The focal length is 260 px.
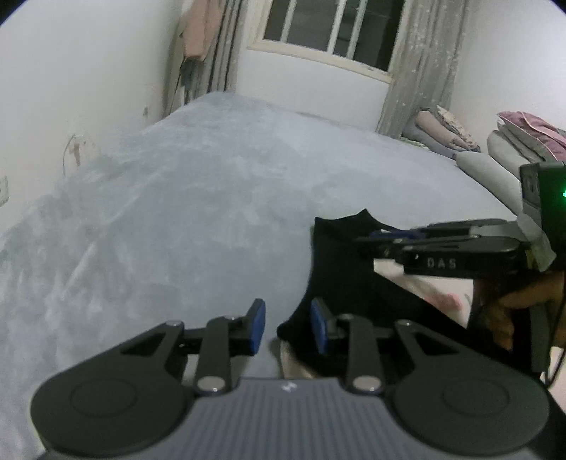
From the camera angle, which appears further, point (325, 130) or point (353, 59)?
point (353, 59)

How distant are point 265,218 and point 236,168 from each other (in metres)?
0.15

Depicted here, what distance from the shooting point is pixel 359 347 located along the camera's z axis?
77 millimetres

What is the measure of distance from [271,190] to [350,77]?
233.1 centimetres

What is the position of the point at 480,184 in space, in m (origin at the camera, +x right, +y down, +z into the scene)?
(0.988, -0.311, 1.087)

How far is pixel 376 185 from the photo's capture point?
20.53 inches

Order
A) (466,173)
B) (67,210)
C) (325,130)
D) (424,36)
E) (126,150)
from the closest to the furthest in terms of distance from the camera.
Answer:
(67,210) < (126,150) < (325,130) < (466,173) < (424,36)

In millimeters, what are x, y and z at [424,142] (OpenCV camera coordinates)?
(1169, -887, 1966)

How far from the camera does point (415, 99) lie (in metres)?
2.06

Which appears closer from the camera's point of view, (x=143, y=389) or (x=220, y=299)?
(x=143, y=389)

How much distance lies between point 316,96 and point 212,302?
7.985 feet

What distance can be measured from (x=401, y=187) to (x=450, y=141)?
5.483 feet

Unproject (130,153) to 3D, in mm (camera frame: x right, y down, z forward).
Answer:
(-264, -150, 362)

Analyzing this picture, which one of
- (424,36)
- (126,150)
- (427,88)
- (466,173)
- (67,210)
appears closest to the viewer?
(67,210)

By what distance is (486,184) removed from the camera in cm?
102.2

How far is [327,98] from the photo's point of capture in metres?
2.18

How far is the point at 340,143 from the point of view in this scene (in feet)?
2.58

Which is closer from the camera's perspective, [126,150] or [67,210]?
[67,210]

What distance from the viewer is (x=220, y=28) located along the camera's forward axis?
61.16 inches

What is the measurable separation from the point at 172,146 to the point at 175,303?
0.36 meters

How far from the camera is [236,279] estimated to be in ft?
0.70

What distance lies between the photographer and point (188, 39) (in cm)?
139.3

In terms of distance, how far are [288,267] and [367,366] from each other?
0.585 feet
